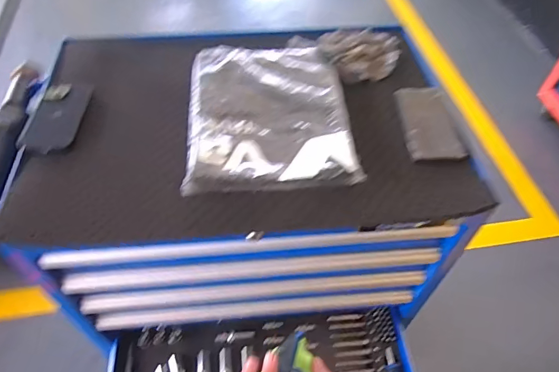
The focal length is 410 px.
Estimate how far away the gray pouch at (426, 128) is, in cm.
65.5
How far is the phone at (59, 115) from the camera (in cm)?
64.0
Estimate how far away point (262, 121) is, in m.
0.644
